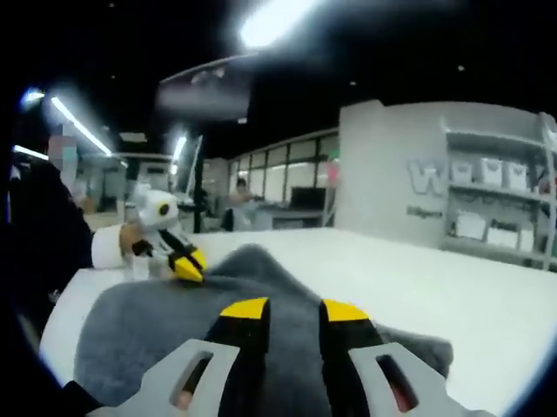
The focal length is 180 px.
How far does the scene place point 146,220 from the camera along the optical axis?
9.57 inches

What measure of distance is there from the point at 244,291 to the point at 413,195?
2536 mm

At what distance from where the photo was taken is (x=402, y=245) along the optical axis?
74.2cm

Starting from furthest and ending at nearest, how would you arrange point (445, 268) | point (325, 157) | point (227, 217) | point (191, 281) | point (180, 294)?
point (325, 157) → point (227, 217) → point (445, 268) → point (191, 281) → point (180, 294)

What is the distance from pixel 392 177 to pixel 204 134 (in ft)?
8.05

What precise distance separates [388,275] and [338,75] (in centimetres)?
277.4

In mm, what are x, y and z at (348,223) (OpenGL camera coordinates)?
(904, -113, -2792)

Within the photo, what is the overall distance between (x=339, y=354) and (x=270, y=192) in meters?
5.30

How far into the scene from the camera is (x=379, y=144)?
7.801ft

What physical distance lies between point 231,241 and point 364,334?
0.59m

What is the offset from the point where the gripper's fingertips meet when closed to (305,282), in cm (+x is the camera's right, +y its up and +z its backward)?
(1.7, -7.6, -22.0)

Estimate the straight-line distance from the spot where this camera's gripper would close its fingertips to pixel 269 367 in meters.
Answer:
0.10

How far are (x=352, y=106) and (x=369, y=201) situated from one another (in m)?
1.65

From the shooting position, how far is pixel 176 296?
220mm

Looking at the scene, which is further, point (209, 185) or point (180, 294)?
point (209, 185)

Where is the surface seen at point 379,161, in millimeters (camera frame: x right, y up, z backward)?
(1311, 816, -2409)

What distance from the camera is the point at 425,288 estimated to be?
0.30 metres

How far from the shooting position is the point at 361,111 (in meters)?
2.49

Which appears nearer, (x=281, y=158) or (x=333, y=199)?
(x=333, y=199)

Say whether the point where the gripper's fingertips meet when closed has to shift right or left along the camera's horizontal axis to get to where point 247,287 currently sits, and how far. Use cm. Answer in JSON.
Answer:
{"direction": "left", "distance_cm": 8.3}

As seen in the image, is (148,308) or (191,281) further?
(191,281)

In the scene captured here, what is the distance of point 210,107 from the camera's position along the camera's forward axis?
0.59 m

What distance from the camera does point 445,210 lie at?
1.75 m

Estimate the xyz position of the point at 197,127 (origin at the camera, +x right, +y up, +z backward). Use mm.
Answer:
(-375, 362, -617)

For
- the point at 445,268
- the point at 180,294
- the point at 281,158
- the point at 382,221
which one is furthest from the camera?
the point at 281,158

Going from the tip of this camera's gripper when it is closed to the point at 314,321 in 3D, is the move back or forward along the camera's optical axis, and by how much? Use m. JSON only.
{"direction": "forward", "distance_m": 0.091}

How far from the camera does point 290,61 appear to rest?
6.276 ft
